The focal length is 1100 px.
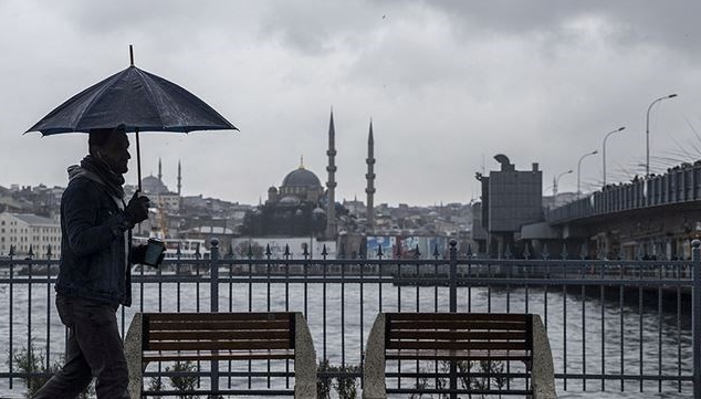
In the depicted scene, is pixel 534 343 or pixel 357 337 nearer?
pixel 534 343

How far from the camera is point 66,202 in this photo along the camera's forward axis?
7.02m

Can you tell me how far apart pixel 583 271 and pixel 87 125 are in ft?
19.3

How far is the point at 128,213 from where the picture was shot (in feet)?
22.7

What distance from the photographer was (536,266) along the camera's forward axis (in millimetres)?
11774

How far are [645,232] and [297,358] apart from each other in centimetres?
5574

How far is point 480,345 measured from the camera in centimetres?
1032

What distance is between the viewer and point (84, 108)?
7341 millimetres

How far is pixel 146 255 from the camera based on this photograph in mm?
7423

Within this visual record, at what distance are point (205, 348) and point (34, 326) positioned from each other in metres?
29.5

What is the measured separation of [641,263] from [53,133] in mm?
6165

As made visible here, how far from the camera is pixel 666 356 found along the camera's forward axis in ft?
99.4

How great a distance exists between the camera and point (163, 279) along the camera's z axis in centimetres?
1121

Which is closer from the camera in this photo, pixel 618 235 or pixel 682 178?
pixel 682 178

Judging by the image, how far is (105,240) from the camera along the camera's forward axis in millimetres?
6880

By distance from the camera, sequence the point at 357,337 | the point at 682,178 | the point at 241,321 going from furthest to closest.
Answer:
the point at 682,178, the point at 357,337, the point at 241,321

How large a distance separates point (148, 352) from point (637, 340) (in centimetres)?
2788

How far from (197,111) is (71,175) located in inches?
43.8

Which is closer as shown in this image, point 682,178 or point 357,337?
point 357,337

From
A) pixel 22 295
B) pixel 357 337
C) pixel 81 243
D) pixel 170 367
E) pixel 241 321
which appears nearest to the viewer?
pixel 81 243

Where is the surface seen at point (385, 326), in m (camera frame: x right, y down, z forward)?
(0.33, 1.20, 10.37)

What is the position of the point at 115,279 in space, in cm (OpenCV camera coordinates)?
(-152, 51, 712)

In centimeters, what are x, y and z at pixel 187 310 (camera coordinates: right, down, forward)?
(-587, 398, 3963)
